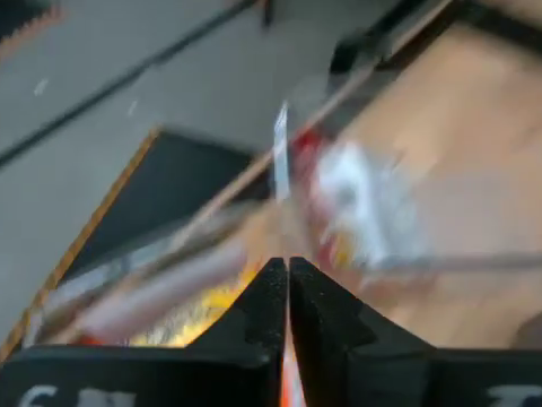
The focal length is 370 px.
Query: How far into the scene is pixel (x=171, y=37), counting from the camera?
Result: roughly 1899 millimeters
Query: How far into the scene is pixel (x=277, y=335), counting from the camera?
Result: roughly 62 millimeters
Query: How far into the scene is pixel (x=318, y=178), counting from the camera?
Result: roughly 309 millimeters
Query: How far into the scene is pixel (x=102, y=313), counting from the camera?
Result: roughly 216 millimeters
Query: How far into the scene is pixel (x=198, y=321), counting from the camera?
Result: roughly 215 millimeters
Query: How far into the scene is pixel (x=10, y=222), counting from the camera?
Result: roughly 1275 millimeters
